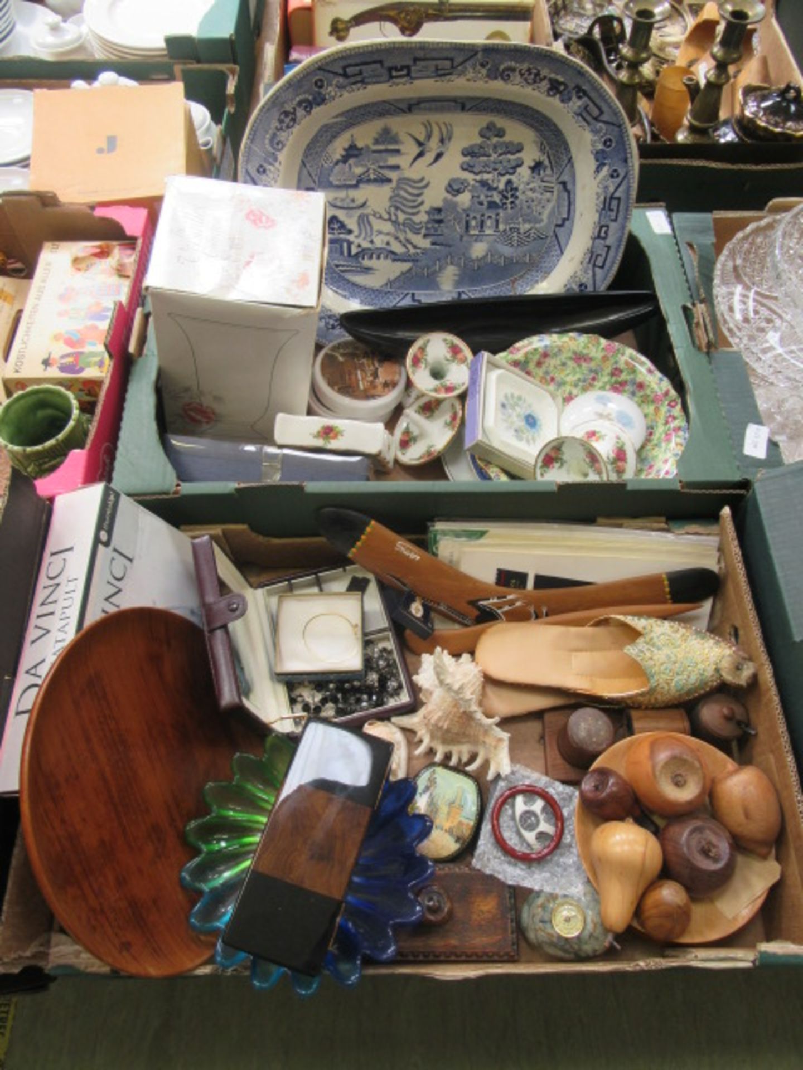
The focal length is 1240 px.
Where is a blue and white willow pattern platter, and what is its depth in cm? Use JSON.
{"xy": [451, 169], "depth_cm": 124.0}
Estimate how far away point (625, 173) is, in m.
1.221
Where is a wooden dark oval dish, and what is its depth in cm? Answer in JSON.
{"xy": [125, 786], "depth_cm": 92.2}
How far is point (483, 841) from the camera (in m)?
1.045
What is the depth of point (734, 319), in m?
1.212
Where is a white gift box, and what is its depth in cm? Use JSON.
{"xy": [236, 304], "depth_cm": 106.0}
